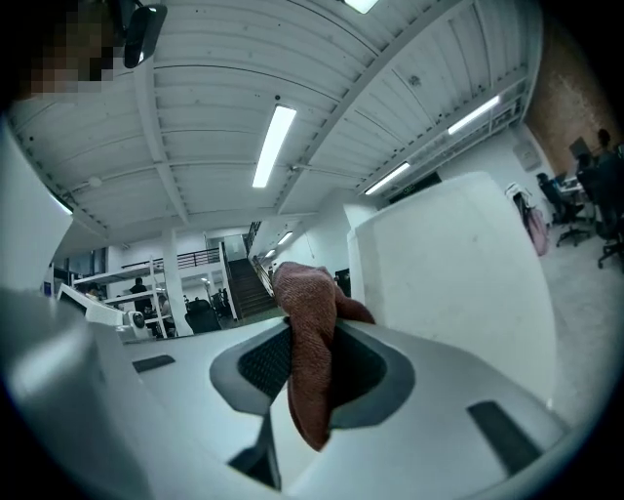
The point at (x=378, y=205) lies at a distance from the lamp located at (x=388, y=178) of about 1.5 m.
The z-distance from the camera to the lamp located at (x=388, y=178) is 2.7 m.
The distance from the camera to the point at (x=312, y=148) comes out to 2.0 m.
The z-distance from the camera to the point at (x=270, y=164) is 1.6 m.
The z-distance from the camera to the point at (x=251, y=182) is 2.4 m.
